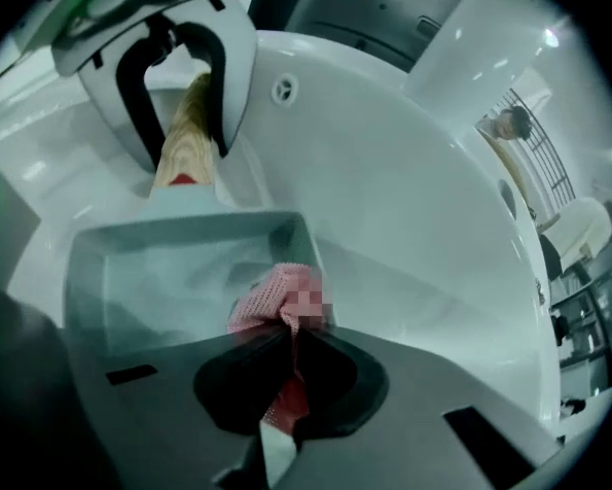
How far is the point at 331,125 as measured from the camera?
9.0 cm

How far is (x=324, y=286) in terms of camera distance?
0.115m

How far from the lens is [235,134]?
9.1cm

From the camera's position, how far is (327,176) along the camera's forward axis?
112mm

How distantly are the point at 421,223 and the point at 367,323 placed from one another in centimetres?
10.4

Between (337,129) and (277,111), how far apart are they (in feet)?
0.195

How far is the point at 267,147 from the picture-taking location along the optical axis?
13.0 cm

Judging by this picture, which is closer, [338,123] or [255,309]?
[338,123]

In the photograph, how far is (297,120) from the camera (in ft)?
0.333

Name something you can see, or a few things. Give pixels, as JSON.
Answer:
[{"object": "pink mesh scrubber", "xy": [280, 293]}]

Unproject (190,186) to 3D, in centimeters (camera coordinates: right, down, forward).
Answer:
(-7.4, -3.8, 8.2)

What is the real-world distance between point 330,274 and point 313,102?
0.140m

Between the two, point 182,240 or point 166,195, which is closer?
point 166,195

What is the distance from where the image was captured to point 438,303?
0.303 ft

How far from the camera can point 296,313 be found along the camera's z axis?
105 mm

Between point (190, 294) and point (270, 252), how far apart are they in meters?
0.069

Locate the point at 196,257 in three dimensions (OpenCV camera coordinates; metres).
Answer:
(-0.081, 0.010, 0.100)

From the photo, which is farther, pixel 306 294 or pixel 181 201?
pixel 306 294
